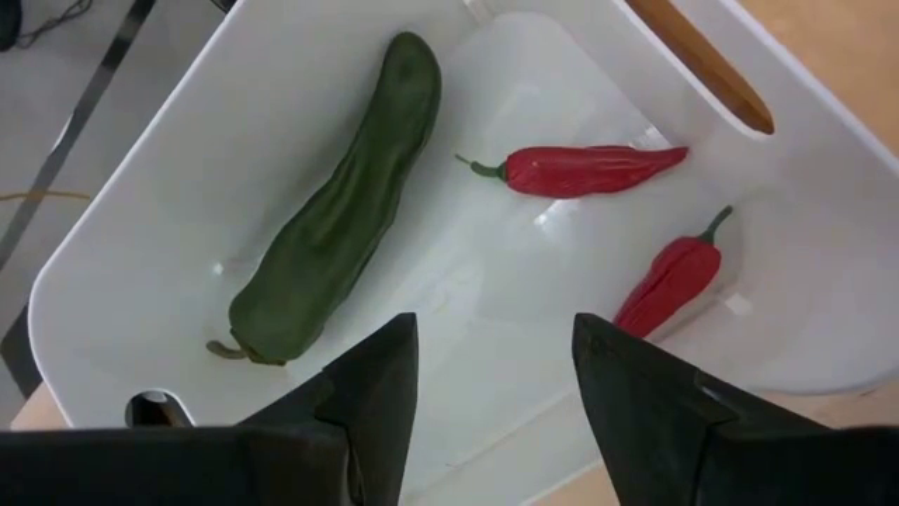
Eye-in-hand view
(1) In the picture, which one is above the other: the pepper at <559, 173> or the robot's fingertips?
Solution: The pepper at <559, 173>.
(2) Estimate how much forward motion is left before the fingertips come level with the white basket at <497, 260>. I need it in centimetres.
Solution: 6.2 centimetres.
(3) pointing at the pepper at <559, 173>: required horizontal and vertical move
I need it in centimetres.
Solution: Right by 2.5 centimetres / up by 3.0 centimetres.
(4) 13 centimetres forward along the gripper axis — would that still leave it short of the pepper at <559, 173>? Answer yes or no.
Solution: No.
